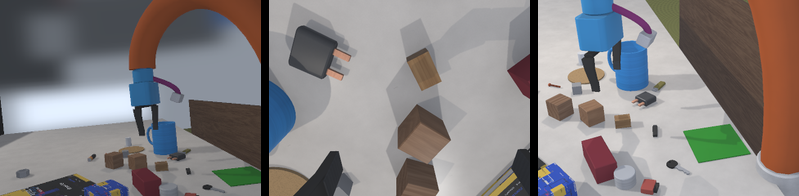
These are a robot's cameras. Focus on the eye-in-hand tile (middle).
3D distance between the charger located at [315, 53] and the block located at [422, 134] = 12.9 centimetres
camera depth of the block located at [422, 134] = 17.6 centimetres
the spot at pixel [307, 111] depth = 21.0 centimetres
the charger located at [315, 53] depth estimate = 16.5 centimetres
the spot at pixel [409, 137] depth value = 17.7 centimetres
